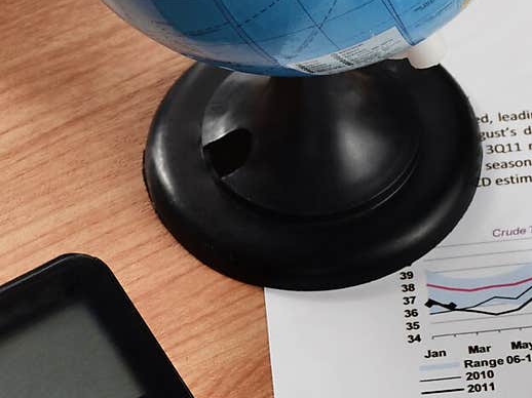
How big is the globe's black base along its longest side? (in centimetres) Round it. Return JSON.
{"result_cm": 8}
